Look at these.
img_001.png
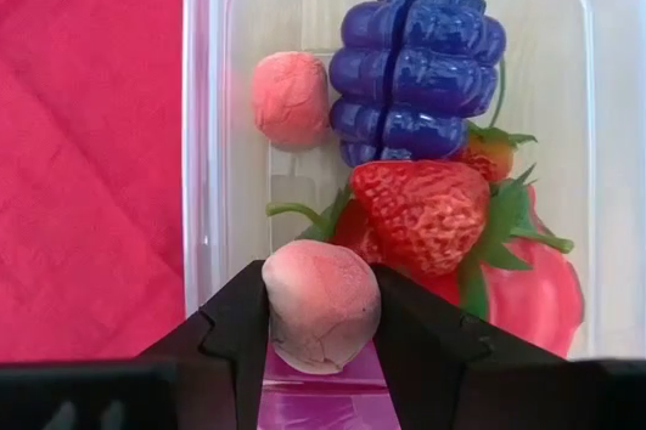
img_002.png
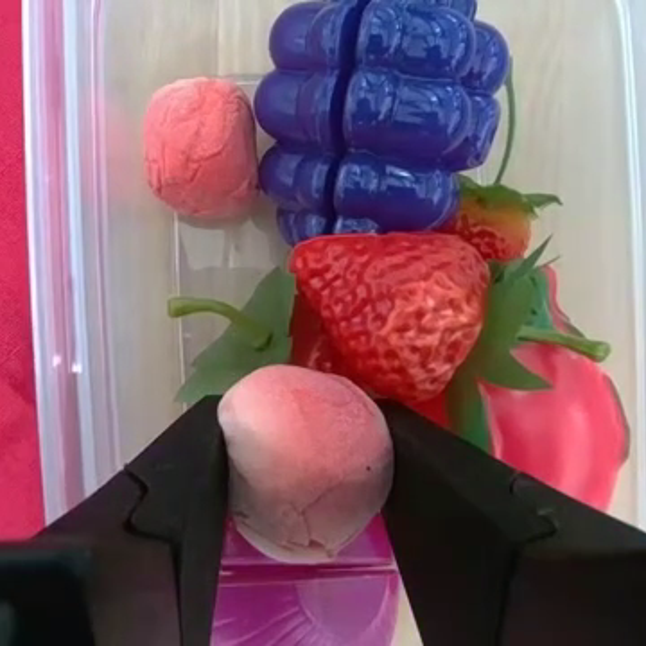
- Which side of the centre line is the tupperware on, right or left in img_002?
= right
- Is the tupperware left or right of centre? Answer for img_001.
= right
